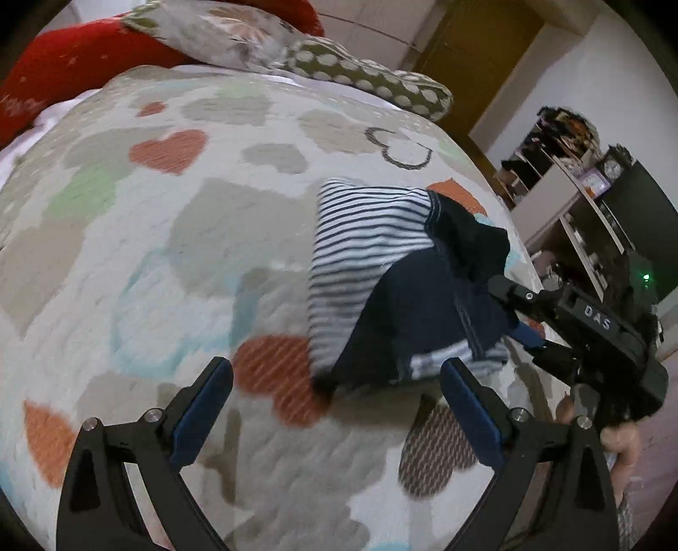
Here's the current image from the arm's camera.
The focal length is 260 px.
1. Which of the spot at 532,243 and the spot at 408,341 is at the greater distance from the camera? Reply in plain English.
The spot at 532,243 is further.
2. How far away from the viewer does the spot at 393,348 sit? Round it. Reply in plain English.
It's roughly 0.13 metres from the lens.
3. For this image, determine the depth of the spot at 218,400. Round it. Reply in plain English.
It's 0.09 metres away.
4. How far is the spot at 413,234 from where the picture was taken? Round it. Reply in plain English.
Around 0.16 metres.
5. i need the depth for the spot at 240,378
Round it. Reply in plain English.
Looks like 0.13 metres.
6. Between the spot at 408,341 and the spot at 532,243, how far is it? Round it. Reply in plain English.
They're about 1.64 metres apart.
